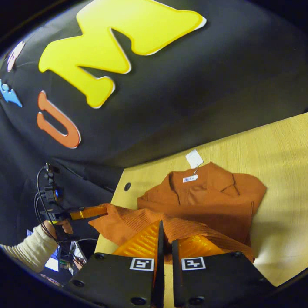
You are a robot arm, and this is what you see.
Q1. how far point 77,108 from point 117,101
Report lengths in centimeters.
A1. About 15.2 centimeters apart.

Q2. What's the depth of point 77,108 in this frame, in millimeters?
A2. It's roughly 364 millimeters from the lens.

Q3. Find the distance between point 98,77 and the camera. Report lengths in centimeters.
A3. 25.9 centimeters, roughly.

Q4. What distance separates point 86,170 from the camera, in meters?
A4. Estimated at 0.946 meters.

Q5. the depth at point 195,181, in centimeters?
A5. 41.0 centimeters.

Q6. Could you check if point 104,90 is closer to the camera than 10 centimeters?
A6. No.

